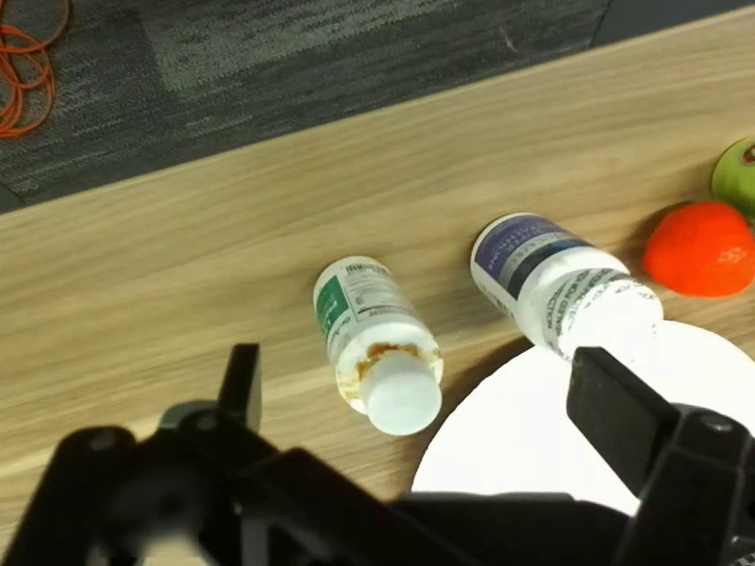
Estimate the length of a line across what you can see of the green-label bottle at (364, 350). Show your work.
Real span ≈ 3.9 cm
Edges: (330, 362), (428, 329)
Apparent span = √((428 − 330)² + (362 − 329)²) = 103 px
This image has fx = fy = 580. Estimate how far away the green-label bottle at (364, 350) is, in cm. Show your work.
Depth = focal length × real span ÷ apparent span = 580 × 3.9 ÷ 103 = 22.0 cm
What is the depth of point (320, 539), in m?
0.079
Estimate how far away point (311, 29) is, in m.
1.239
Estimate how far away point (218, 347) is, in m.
0.291
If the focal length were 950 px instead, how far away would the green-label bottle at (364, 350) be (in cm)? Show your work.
Depth = focal length × real span ÷ apparent span = 950 × 3.9 ÷ 103 = 36.0 cm
